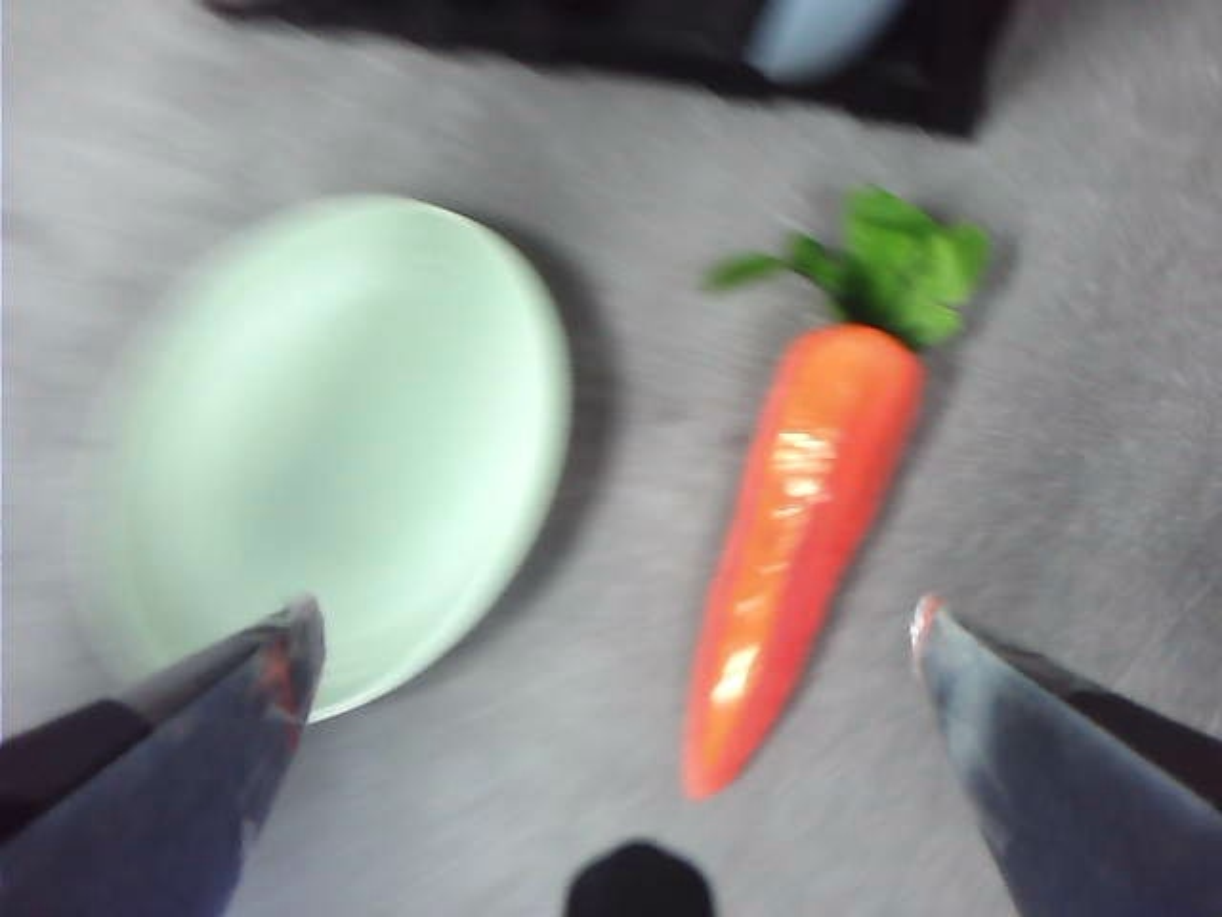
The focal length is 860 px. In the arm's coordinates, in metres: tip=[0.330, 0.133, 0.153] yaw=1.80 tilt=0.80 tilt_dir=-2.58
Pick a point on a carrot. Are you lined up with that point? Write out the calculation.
Carrot: at (802, 522)
Where the gripper would land, going straight down: (752, 697)
Error right in the picture ≈ 0.018 m
Error up in the picture ≈ 0.045 m
Picture right, in the arm's axes = (cos(yaw), sin(yaw)) = (cos(1.80), sin(1.80)) = (-0.227, 0.974)
Picture up, in the arm's axes = (-sin(yaw), cos(yaw)) = (-0.974, -0.227)
Move = error right × picture right + error up × picture up = 0.018 × (-0.227, 0.974) + 0.045 × (-0.974, -0.227) = (-0.048, 0.007) m
Goal = tip + move = (0.330, 0.133) + (-0.048, 0.007) = (0.282, 0.140) m
Distance to move = √((-0.048)² + 0.007²) = 0.049 m
Lined up (within 0.02 m)? 0.049 ≥ 0.02, so no
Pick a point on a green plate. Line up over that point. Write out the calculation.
Green plate: at (335, 449)
Where the gripper would land, going straight down: (752, 697)
Error right in the picture ≈ -0.164 m
Error up in the picture ≈ 0.100 m
Picture right, in the arm's axes = (cos(yaw), sin(yaw)) = (cos(1.80), sin(1.80)) = (-0.227, 0.974)
Picture up, in the arm's axes = (-sin(yaw), cos(yaw)) = (-0.974, -0.227)
Move = error right × picture right + error up × picture up = -0.164 × (-0.227, 0.974) + 0.100 × (-0.974, -0.227) = (-0.060, -0.182) m
Goal = tip + move = (0.330, 0.133) + (-0.060, -0.182) = (0.270, -0.049) m
Distance to move = √((-0.060)² + (-0.182)²) = 0.192 m
Lined up before moving (within 0.02 m)? 0.192 ≥ 0.02, so no
